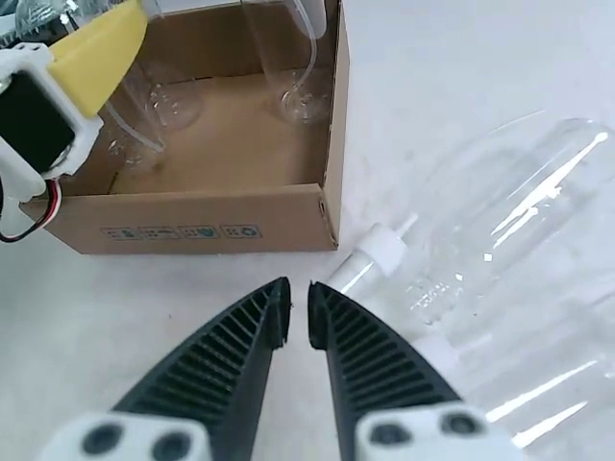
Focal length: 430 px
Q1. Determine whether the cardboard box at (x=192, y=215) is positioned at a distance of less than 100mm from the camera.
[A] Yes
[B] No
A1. [B] No

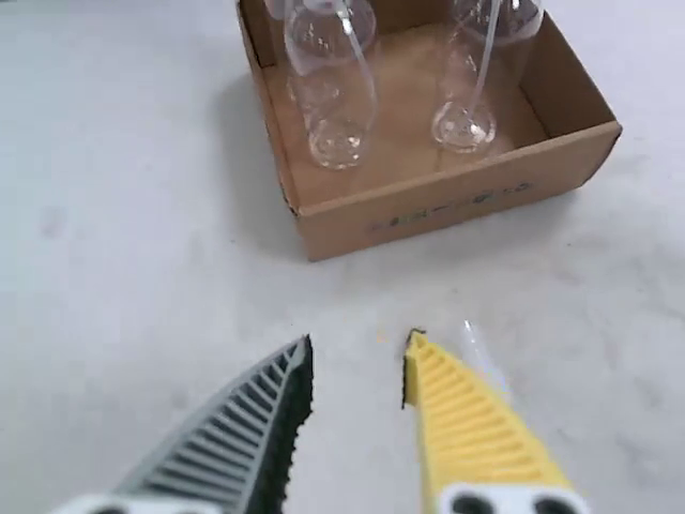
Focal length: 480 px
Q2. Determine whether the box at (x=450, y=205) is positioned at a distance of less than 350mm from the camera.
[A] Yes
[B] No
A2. [A] Yes

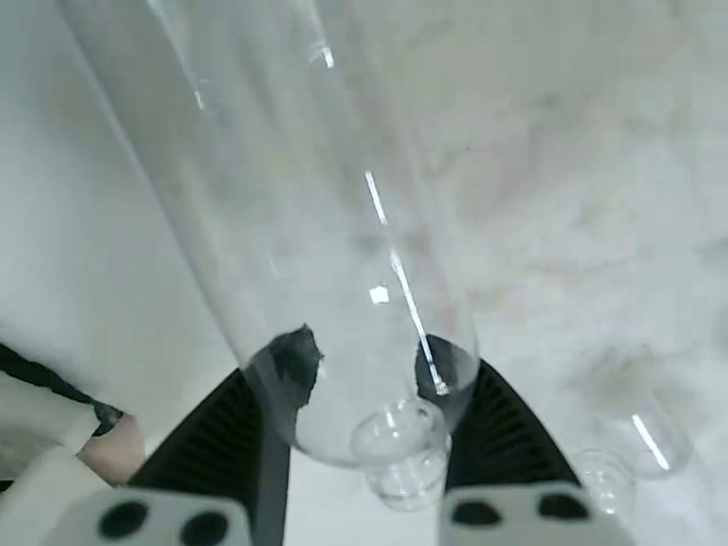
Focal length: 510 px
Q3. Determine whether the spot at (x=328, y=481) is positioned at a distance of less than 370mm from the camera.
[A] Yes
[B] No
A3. [A] Yes

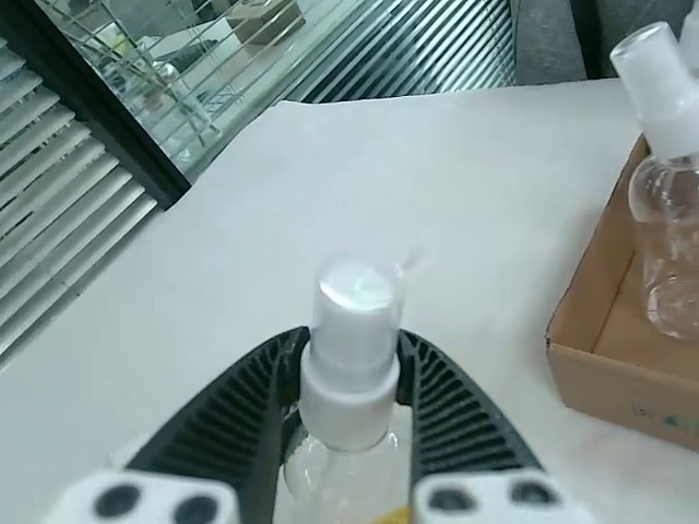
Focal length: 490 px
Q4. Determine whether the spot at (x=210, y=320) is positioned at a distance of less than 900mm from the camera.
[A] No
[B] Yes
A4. [B] Yes

